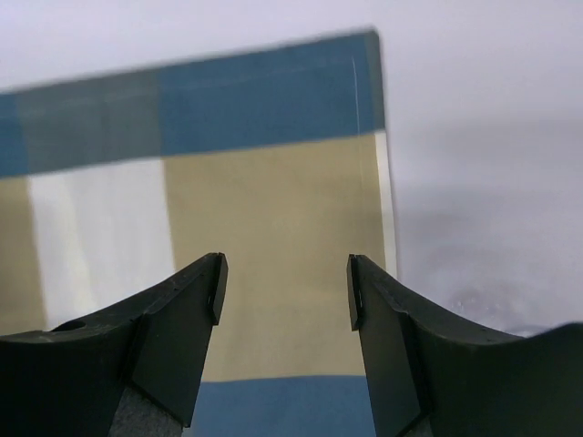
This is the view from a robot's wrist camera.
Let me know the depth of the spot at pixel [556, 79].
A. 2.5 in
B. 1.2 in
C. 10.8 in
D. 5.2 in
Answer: C
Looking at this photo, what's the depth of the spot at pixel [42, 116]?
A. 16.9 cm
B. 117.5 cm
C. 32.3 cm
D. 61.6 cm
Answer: C
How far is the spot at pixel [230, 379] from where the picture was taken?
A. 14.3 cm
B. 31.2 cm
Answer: B
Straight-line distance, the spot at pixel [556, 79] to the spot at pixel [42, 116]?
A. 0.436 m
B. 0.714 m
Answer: A
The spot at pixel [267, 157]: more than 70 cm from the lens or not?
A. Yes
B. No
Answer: B
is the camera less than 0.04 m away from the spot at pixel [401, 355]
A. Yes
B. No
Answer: B
